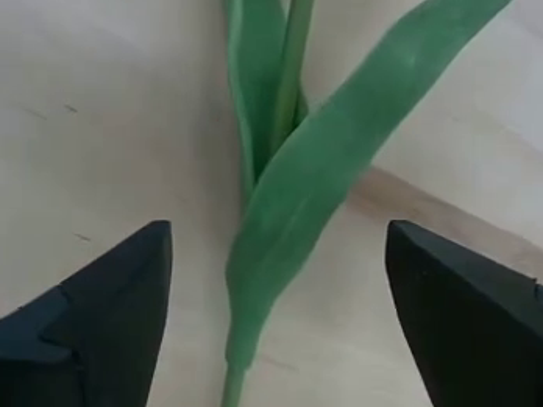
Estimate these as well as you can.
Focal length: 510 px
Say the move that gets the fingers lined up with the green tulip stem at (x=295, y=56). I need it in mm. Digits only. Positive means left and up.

[-1, 38]

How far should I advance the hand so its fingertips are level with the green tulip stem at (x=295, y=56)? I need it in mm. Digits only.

19

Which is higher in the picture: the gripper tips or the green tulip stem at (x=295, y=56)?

the green tulip stem at (x=295, y=56)

